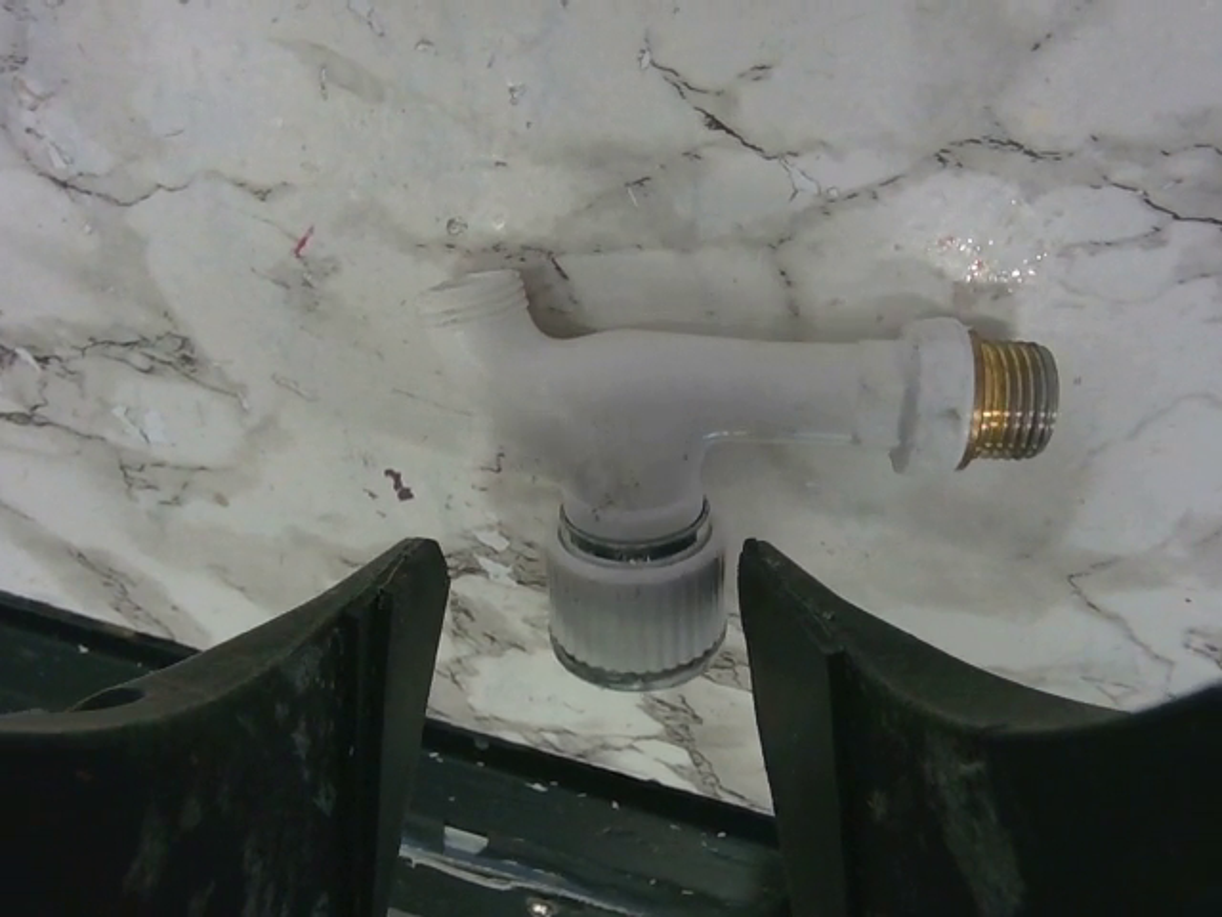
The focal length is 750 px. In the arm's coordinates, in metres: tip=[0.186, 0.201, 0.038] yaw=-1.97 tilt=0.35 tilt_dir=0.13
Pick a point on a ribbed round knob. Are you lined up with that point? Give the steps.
Ribbed round knob: at (636, 602)
Where the gripper would land: (587, 562)
Gap right in the picture: about 0.011 m
Gap up in the picture: about -0.001 m
Picture right, in the arm's axes = (cos(yaw), sin(yaw)) = (cos(-1.97), sin(-1.97)) = (-0.389, -0.921)
Picture up, in the arm's axes = (-sin(yaw), cos(yaw)) = (0.921, -0.389)
Move = gap right * picture right + gap up * picture up = 0.011 * (-0.389, -0.921) + (-0.001) * (0.921, -0.389) = (-0.005, -0.010) m
New position = tip + move = (0.186, 0.201) + (-0.005, -0.010) = (0.181, 0.191) m
Length of the move = sqrt((-0.005)^2 + (-0.010)^2) = 0.011 m
Lined up (within 0.02 m)? 0.011 < 0.02, so yes
